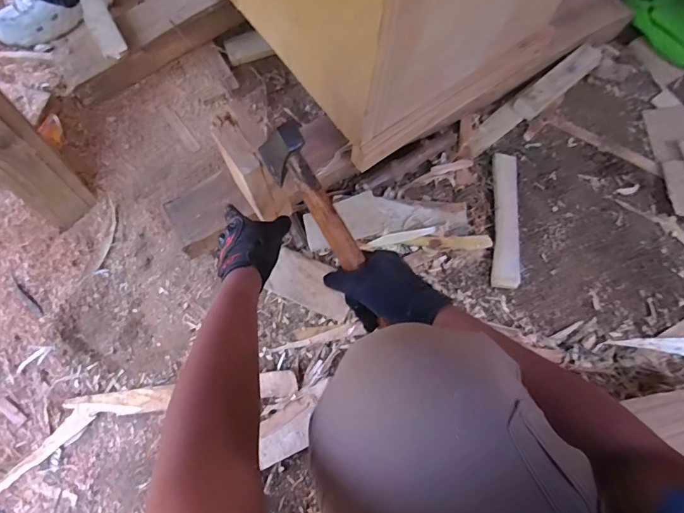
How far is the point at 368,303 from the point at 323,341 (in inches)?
12.35

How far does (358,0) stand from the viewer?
0.55 meters

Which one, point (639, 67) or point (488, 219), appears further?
point (639, 67)

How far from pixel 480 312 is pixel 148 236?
2.299 feet

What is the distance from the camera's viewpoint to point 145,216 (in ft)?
2.94

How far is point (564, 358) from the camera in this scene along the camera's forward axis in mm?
787

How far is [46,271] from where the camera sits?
0.91 metres

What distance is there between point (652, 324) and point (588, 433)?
1.744 feet

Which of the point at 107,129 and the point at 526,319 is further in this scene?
the point at 107,129

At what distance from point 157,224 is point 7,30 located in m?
0.60

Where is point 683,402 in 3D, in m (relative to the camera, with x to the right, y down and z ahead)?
(0.488, 0.214, 0.637)

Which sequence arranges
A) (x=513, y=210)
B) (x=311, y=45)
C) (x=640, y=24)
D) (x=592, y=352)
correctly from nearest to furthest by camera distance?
(x=311, y=45), (x=592, y=352), (x=513, y=210), (x=640, y=24)

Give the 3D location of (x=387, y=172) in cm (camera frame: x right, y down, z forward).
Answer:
(8.7, -16.8, 88.3)

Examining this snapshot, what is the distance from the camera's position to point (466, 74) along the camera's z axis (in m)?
0.81

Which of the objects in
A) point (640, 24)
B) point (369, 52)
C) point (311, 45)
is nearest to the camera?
point (369, 52)

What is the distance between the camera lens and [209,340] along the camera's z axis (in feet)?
1.30

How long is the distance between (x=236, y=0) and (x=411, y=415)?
33.98 inches

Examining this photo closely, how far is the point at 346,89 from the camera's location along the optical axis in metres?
0.70

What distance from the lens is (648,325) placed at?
0.82 metres

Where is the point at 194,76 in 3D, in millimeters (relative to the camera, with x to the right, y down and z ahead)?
(-341, -405, 963)

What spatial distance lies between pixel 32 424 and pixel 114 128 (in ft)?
2.30

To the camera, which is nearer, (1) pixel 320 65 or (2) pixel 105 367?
(1) pixel 320 65

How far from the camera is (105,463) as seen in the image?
33.33 inches
